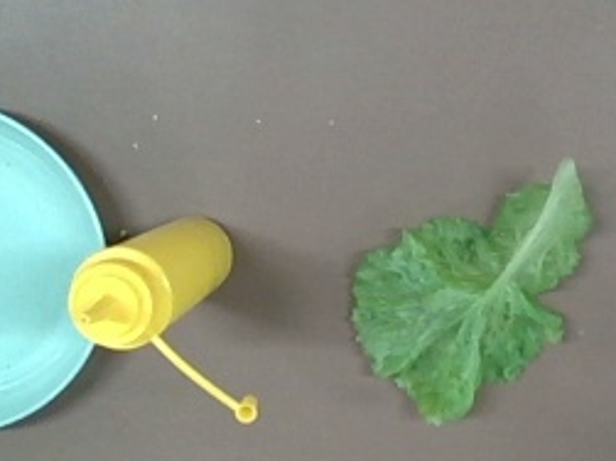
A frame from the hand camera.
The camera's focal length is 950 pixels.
In this image, is the lettuce narrower than 70 millimetres?
Answer: No
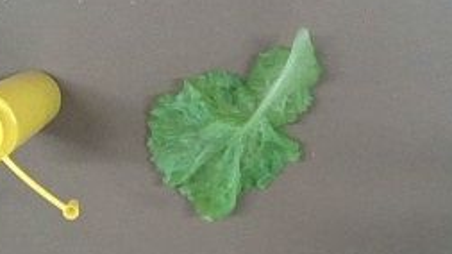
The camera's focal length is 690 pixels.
In this image, is the ruffled lettuce leaf narrower than 40 millimetres?
Answer: No
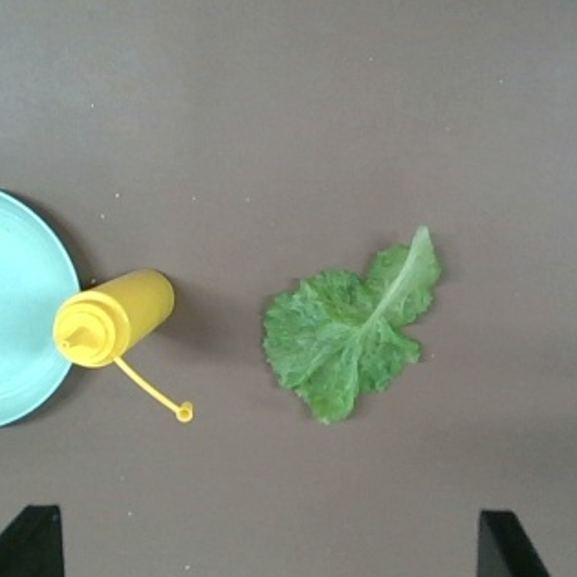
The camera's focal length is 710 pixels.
In this image, is the ruffled green lettuce leaf narrower than 81 millimetres?
Answer: No
